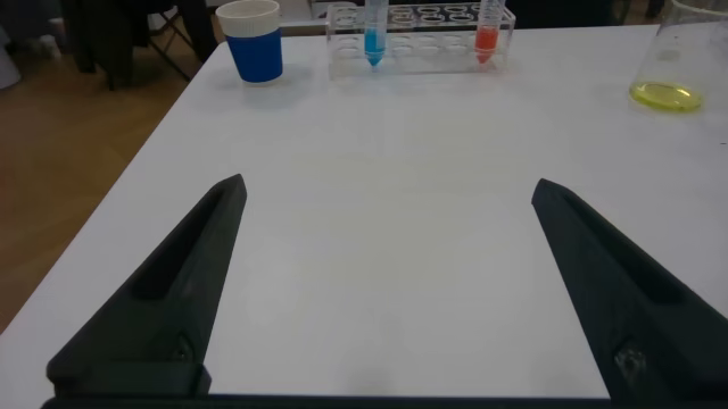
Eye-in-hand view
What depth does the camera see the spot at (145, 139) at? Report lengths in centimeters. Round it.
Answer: 173
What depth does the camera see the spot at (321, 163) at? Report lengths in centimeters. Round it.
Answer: 37
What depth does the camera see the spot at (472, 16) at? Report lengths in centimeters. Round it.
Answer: 53
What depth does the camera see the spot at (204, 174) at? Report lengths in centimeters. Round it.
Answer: 36
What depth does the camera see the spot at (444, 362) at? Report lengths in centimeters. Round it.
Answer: 22
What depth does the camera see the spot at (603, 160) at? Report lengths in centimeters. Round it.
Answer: 36
